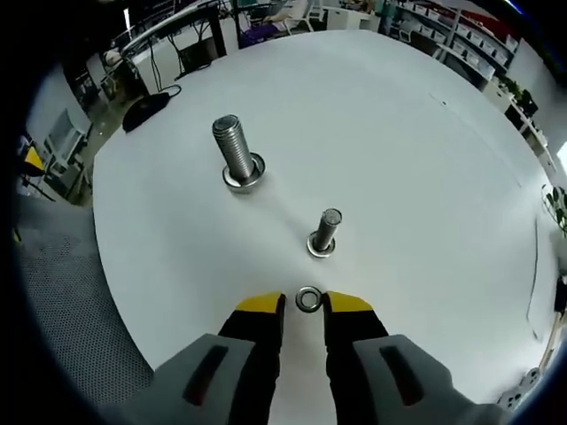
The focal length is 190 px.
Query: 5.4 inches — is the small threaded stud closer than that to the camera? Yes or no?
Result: yes
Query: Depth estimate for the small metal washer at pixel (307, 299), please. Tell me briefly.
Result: Close to 4.8 inches.
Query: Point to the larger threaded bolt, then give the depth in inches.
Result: (236, 152), 4.7 inches
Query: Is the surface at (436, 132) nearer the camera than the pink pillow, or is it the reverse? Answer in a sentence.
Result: There isn't a pink pillow in this view.
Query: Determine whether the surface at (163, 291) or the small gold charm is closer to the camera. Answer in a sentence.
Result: The camera can't see the small gold charm from here.
